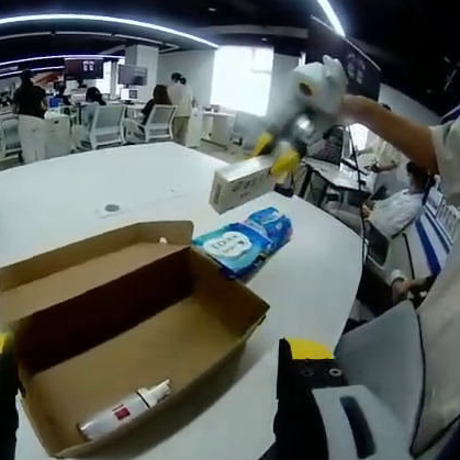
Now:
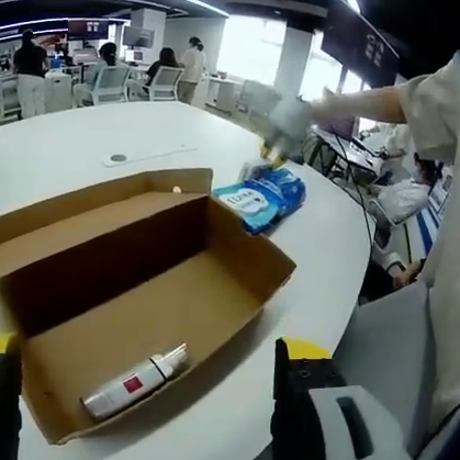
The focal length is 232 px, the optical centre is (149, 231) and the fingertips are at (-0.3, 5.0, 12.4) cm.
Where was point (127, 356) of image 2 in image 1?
[118, 390]
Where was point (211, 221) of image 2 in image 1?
[192, 269]
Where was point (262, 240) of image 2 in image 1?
[237, 286]
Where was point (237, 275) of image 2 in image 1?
[217, 317]
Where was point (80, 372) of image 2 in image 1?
[77, 403]
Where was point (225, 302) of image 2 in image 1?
[205, 342]
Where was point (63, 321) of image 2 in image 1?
[63, 360]
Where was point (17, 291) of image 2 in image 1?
[23, 334]
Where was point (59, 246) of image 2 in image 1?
[59, 297]
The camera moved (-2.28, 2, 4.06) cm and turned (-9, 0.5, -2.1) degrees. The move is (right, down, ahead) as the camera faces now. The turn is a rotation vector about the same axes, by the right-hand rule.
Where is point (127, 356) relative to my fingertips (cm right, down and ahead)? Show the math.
Same point in image 1: (118, 390)
Lens distortion: too large to triangulate
Estimated depth ≈ 22.4 cm
Right of the camera ≈ -2.3 cm
Down from the camera ≈ 13.5 cm
From the fingertips = (right, down, depth) - fingertips = (-2.3, 13.5, 22.4) - (-0.3, 5.0, 12.4) = (-2.0, 8.5, 10.0) cm
Between the fingers? no
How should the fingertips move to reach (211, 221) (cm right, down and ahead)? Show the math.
Same point in image 1: (192, 269)
Lens distortion: small
Corrected for the turn = (192, 269) rotated by (9, -0.5, 2.1) degrees = (189, 234)
Shift in x = 189 - 211 = -22 px
Pixels from centre = 189 - 149 = 40 px
Depth = (focal length × move right - pixels from centre × move ahead) / shift = (232 × (-2.28) - 40 × 4.06) / (-22) = (-528.96 - 162.4) / (-22) = -691.36 / (-22) = 31.4 cm
Right of the camera ≈ 8.6 cm
Down from the camera ≈ -1.5 cm
From the fingertips = (right, down, depth) - fingertips = (8.6, -1.5, 31.4) - (-0.3, 5.0, 12.4) = (8.9, -6.5, 19.0) cm
Between the fingers? no
